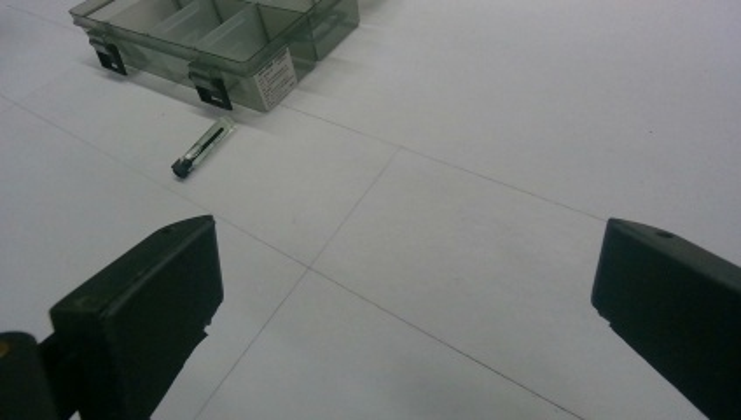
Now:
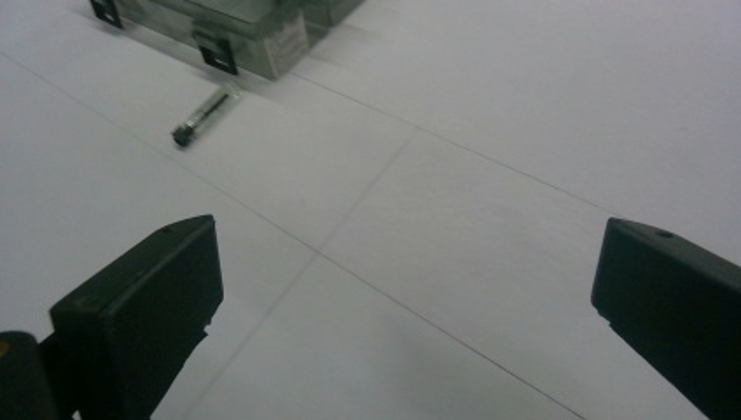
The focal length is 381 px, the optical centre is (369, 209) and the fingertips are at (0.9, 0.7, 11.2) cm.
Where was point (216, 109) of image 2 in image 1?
[212, 142]
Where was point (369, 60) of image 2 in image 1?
[353, 88]
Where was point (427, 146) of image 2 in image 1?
[410, 163]
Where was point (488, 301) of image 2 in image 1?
[478, 308]
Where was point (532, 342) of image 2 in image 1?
[525, 346]
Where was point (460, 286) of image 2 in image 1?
[449, 293]
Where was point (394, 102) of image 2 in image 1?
[378, 125]
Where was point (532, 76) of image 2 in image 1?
[510, 95]
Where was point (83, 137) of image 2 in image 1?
[89, 175]
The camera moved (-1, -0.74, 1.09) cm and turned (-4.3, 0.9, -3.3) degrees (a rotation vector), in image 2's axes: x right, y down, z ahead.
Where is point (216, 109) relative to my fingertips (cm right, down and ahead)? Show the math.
Match in image 1: (212, 142)
Lens distortion: small
Corrected for the turn = (212, 142) rotated by (4.3, -0.9, 3.3) degrees = (207, 102)
Shift in x = 207 - 216 = -9 px, too small to triangulate
Depth ≈ 23.1 cm
Right of the camera = (x - centre x) * depth / focal length = (216 - 369) * 23.1 / 381 = -9.3 cm
Down from the camera = (y - centre y) * depth / focal length = (109 - 209) * 23.1 / 381 = -6.1 cm
Offset = (right, down, depth) - fingertips = (-9.3, -6.1, 23.1) - (0.9, 0.7, 11.2) = (-10.2, -6.8, 11.9) cm
Is that point where the fingertips would close? no
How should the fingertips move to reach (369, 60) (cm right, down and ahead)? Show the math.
Match in image 1: (353, 88)
Lens distortion: small
Corrected for the turn = (353, 88) rotated by (4.3, -0.9, 3.3) degrees = (355, 55)
Shift in x = 355 - 369 = -14 px
Pixels from centre = 355 - 369 = -14 px
Depth = (focal length * move right - pixels from centre * move ahead) / shift = (381 * (-1) - (-14) * 1.09) / (-14) = (-381 - (-15.26)) / (-14) = -365.74 / (-14) = 26.1 cm
Right of the camera = (x - centre x) * depth / focal length = (369 - 369) * 26.1 / 381 = 0.0 cm
Down from the camera = (y - centre y) * depth / focal length = (60 - 209) * 26.1 / 381 = -10.2 cm
Offset = (right, down, depth) - fingertips = (0.0, -10.2, 26.1) - (0.9, 0.7, 11.2) = (-0.9, -10.9, 14.9) cm
Is that point where the fingertips would close? no
